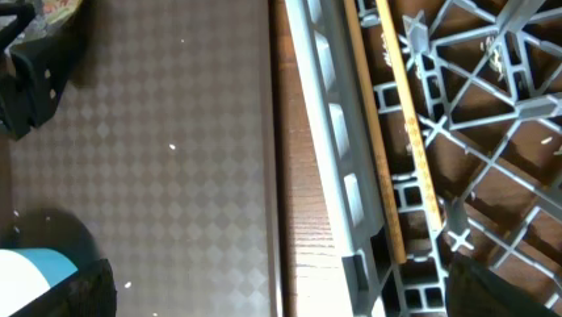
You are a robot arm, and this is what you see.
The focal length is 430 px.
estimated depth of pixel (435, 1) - 27.3 centimetres
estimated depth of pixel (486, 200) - 27.7 centimetres
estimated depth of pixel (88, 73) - 38.1 centimetres
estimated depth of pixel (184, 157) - 35.3 centimetres
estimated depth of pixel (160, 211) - 36.4 centimetres
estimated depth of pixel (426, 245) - 28.5 centimetres
